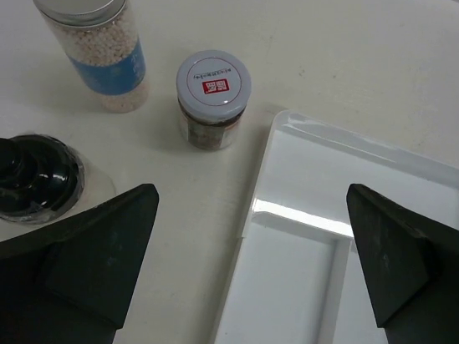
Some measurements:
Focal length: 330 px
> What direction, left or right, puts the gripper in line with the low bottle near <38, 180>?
Left.
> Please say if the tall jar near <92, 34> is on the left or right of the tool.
Left.
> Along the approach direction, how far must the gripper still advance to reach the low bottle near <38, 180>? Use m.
0.030m.
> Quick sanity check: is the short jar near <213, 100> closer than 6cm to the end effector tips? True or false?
False.
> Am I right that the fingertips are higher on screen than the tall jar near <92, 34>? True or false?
False.
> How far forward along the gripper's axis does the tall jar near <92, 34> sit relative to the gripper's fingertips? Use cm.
12.2cm.
